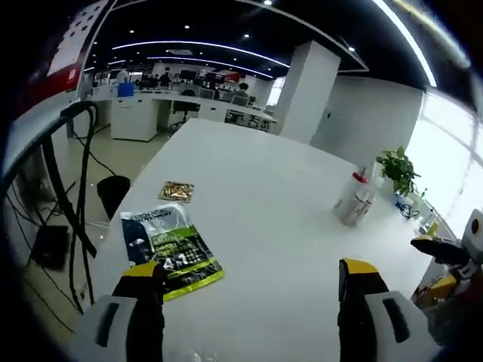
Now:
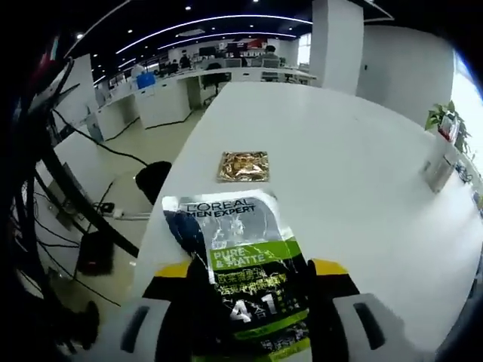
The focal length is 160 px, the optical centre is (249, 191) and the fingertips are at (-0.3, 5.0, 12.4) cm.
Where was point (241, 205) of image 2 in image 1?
[163, 212]
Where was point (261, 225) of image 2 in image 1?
[174, 222]
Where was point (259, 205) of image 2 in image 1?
[174, 211]
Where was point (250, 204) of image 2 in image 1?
[168, 211]
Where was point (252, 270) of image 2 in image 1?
[172, 243]
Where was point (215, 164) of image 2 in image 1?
[160, 187]
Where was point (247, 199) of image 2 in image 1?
[167, 208]
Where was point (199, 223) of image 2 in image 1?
[142, 224]
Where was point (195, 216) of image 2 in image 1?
[140, 221]
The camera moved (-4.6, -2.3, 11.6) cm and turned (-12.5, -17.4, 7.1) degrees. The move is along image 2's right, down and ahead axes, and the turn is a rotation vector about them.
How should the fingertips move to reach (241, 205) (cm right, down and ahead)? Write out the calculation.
Same point in image 1: (163, 212)
Lens distortion: too large to triangulate
Estimated depth ≈ 14.4 cm
Right of the camera = (x - centre x) × depth / focal length = (241 - 249) × 14.4 / 160 = -0.7 cm
Down from the camera = (y - centre y) × depth / focal length = (205 - 191) × 14.4 / 160 = 1.3 cm
From the fingertips = (right, down, depth) - fingertips = (-0.7, 1.3, 14.4) - (-0.3, 5.0, 12.4) = (-0.4, -3.7, 2.0) cm
Between the fingers? no
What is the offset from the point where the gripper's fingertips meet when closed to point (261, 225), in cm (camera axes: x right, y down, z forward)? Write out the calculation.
Same point in image 1: (174, 222)
Lens distortion: too large to triangulate
Estimated depth ≈ 13.0 cm
Right of the camera = (x - centre x) × depth / focal length = (261 - 249) × 13.0 / 160 = 1.0 cm
Down from the camera = (y - centre y) × depth / focal length = (225 - 191) × 13.0 / 160 = 2.8 cm
From the fingertips = (right, down, depth) - fingertips = (1.0, 2.8, 13.0) - (-0.3, 5.0, 12.4) = (1.3, -2.2, 0.6) cm
Between the fingers? no
